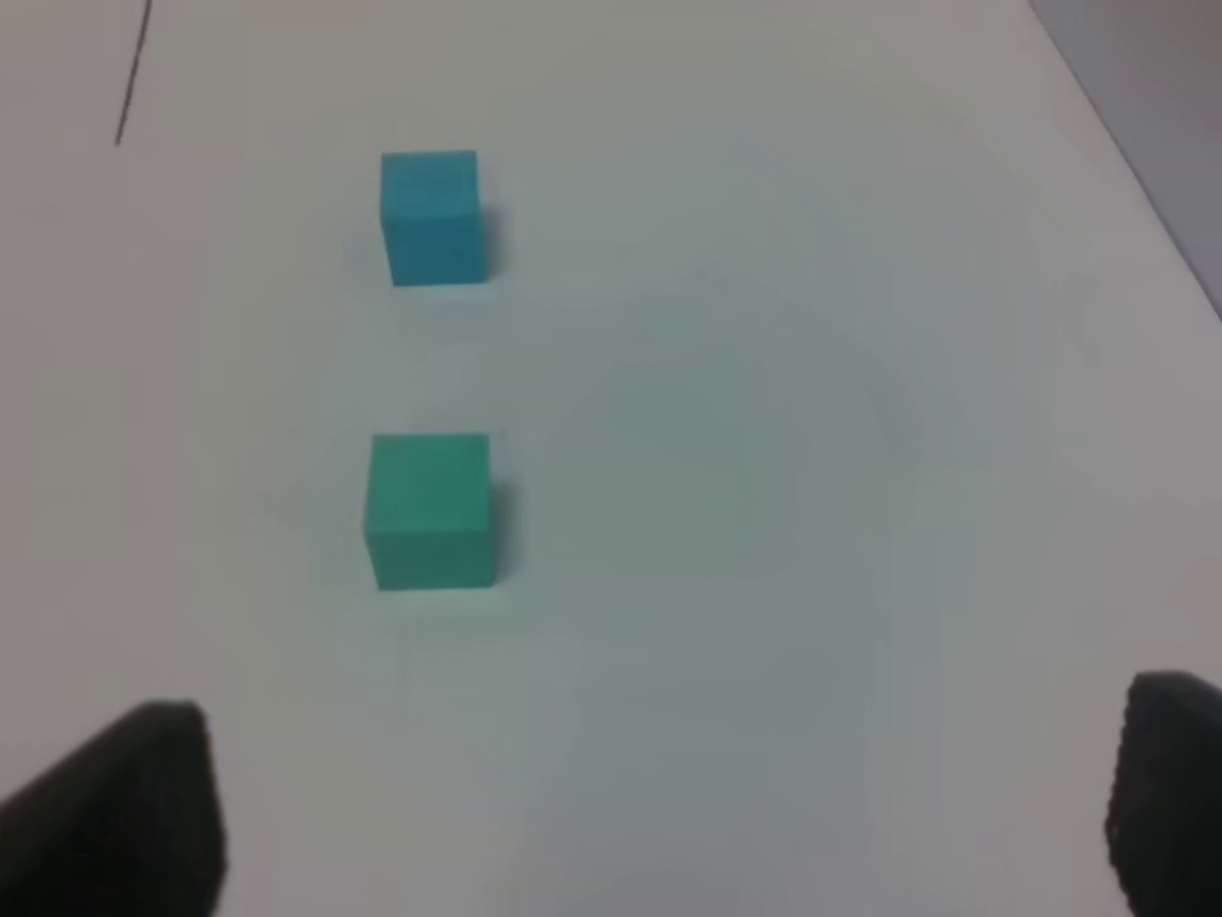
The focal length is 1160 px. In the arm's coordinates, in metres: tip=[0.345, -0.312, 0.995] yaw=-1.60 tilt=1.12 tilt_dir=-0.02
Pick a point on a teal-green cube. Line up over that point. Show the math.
Teal-green cube: pixel (430, 482)
Where the gripper would land: below the image
Error right in the image ≈ -0.059 m
Error up in the image ≈ 0.196 m
Image right, in the arm's axes = (cos(yaw), sin(yaw)) = (cos(-1.60), sin(-1.60)) = (-0.029, -1.000)
Image up, in the arm's axes = (-sin(yaw), cos(yaw)) = (1.000, -0.029)
Move = error right × image right + error up × image up = -0.059 × (-0.029, -1.000) + 0.196 × (1.000, -0.029) = (0.198, 0.053) m
New position = tip + move = (0.345, -0.312) + (0.198, 0.053) = (0.543, -0.259) m
Length of the move = √(0.198² + 0.053²) = 0.205 m
Already lined up (within 0.02 m)? 0.205 ≥ 0.02, so no
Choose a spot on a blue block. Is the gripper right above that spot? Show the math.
Blue block: pixel (430, 190)
Where the gripper would land: below the image
Error right in the image ≈ -0.071 m
Error up in the image ≈ 0.347 m
Image right, in the arm's axes = (cos(yaw), sin(yaw)) = (cos(-1.60), sin(-1.60)) = (-0.029, -1.000)
Image up, in the arm's axes = (-sin(yaw), cos(yaw)) = (1.000, -0.029)
Move = error right × image right + error up × image up = -0.071 × (-0.029, -1.000) + 0.347 × (1.000, -0.029) = (0.349, 0.061) m
New position = tip + move = (0.345, -0.312) + (0.349, 0.061) = (0.694, -0.251) m
Length of the move = √(0.349² + 0.061²) = 0.354 m
Lined up (within 0.02 m)? 0.354 ≥ 0.02, so no
